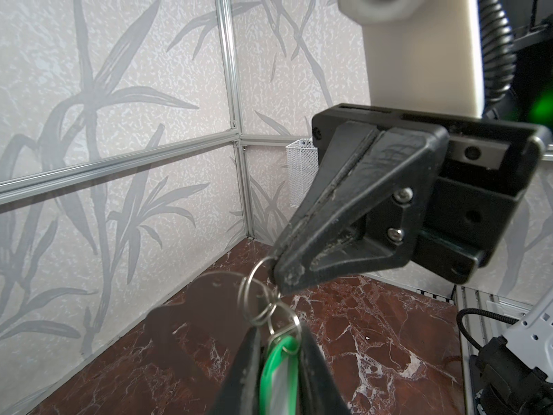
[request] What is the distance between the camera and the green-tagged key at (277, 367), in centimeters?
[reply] Around 8.0 cm.
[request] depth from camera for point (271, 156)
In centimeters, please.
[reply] I'd say 83.6 cm.
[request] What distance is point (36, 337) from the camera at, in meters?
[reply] About 0.484 m from the camera.
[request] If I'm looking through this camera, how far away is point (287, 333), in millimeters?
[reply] The camera is 88 mm from point (287, 333).
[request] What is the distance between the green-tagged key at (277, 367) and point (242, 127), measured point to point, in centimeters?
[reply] Roughly 85.1 cm.
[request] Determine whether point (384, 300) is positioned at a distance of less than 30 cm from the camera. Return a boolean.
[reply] False
